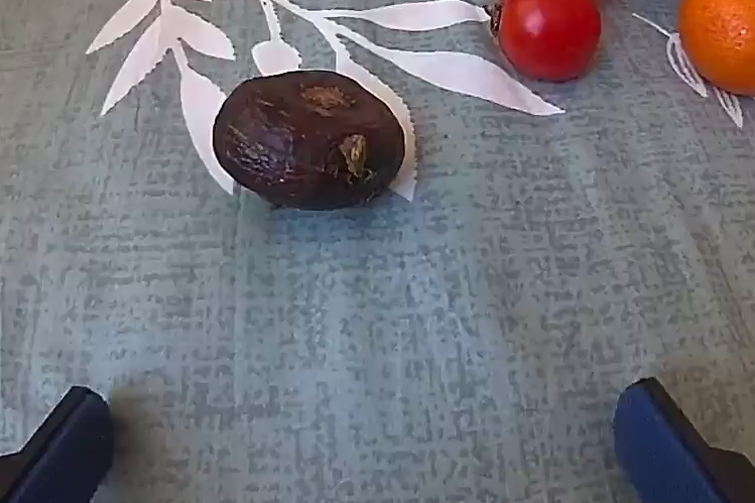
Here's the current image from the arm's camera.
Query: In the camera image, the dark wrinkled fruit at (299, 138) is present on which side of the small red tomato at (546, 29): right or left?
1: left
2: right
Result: 1
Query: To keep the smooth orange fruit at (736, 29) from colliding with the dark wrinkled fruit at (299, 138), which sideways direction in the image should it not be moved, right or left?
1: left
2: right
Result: 1
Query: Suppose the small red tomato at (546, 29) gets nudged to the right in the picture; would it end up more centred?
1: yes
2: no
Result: 2
